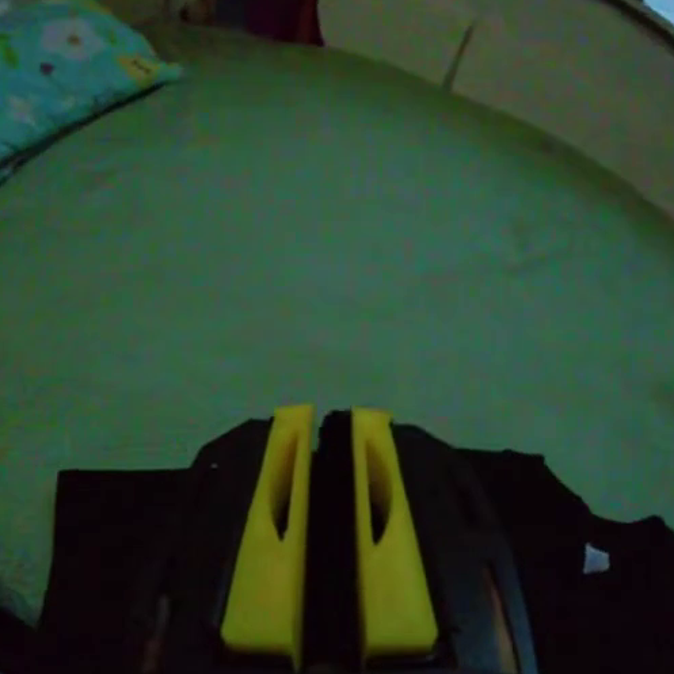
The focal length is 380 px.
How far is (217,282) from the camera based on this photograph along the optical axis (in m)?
0.401

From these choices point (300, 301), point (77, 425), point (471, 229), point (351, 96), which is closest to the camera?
point (77, 425)

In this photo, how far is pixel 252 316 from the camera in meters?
0.381

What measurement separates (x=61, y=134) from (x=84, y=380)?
0.587 metres

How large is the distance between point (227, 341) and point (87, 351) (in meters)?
0.141

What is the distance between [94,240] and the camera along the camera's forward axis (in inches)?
16.56

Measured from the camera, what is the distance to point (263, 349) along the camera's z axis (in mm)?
359

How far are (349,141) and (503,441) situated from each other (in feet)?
1.882

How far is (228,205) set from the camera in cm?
48.8

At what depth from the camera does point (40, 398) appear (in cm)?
29.2

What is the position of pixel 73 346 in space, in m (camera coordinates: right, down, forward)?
(-0.260, -0.003, 0.329)

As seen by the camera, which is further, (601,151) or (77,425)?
(601,151)

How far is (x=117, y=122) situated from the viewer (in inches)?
24.49

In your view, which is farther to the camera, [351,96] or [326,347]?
[351,96]

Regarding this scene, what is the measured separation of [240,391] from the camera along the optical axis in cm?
32.8

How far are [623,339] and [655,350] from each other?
91 millimetres

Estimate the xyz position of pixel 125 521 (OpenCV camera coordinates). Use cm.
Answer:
(-16.5, 13.3, 24.1)

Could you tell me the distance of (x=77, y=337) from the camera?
1.103 feet

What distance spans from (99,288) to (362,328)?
0.290 m

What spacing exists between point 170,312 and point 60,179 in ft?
1.244

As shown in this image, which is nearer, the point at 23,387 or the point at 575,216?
the point at 23,387

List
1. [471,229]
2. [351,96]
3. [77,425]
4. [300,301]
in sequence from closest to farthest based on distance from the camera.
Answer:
[77,425] → [300,301] → [471,229] → [351,96]

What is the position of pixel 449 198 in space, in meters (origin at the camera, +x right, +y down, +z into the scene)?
(0.182, -0.234, 0.608)
